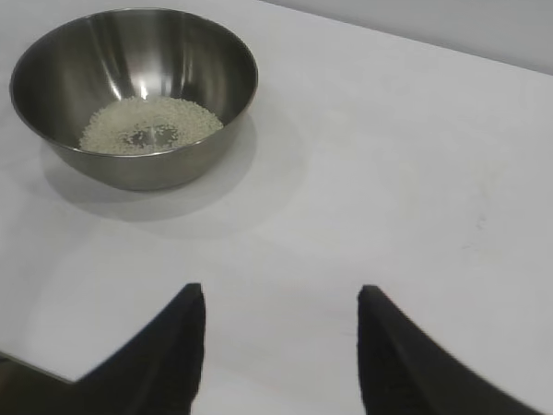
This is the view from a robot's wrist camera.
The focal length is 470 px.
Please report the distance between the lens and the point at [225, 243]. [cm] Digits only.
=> 43.5
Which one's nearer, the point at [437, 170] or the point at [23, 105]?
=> point at [23, 105]
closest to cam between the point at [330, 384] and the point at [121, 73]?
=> point at [330, 384]
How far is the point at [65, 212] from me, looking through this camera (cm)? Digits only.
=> 44.8
